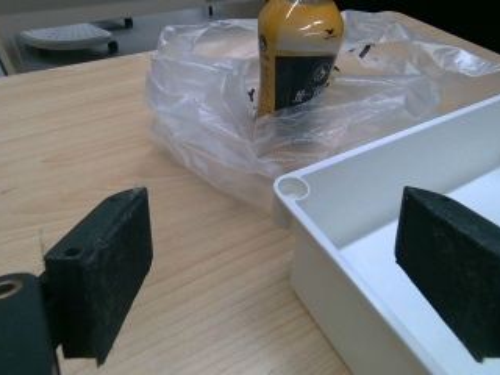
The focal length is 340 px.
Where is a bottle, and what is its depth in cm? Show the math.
Location: (299, 53)
Opposite edges: (260, 58), (335, 58)
Apparent size = 335 - 260 = 75 px
Actual size ~ 5.0 cm
Distance from the camera = focal length * actual size / apparent size = 340 * 5.0 / 75 = 22.7 cm
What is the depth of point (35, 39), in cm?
162.1
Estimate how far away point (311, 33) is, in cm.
21.0
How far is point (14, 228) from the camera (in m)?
0.246
